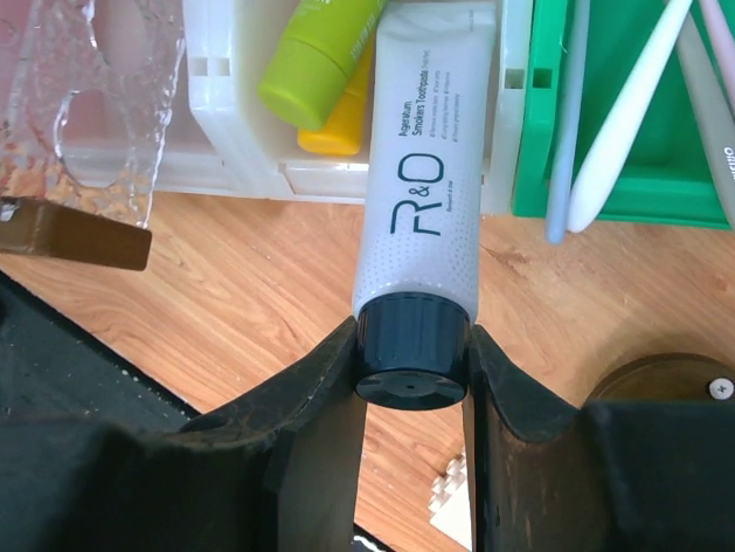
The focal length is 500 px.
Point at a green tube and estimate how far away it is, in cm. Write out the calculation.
Pixel: (328, 32)
Edge pixels: (285, 29), (355, 65)
Apparent span = √((355 - 285)² + (65 - 29)²) = 79 px
True span ≈ 2.8 cm
Distance from the camera = focal length · true span / apparent span = 500 · 2.8 / 79 = 17.7 cm
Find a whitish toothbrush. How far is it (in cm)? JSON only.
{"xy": [607, 154], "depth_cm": 20.6}
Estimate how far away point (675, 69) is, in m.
0.24
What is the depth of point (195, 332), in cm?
31.1
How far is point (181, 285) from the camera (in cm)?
30.5
